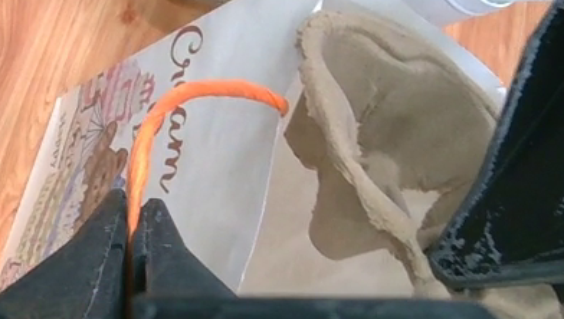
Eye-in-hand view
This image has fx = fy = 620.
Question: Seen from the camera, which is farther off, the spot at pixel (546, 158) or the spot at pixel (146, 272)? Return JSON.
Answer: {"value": "spot at pixel (546, 158)"}

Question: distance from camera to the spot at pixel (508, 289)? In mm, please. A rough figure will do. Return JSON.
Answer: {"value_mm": 179}

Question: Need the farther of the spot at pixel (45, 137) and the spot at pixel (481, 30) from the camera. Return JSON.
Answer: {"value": "spot at pixel (481, 30)"}

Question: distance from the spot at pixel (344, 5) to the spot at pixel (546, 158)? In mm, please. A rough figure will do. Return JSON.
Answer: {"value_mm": 96}

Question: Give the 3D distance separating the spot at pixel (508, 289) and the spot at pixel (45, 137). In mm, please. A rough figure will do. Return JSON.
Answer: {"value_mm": 332}

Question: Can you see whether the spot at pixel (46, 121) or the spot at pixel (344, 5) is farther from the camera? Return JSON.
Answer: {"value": "spot at pixel (46, 121)"}

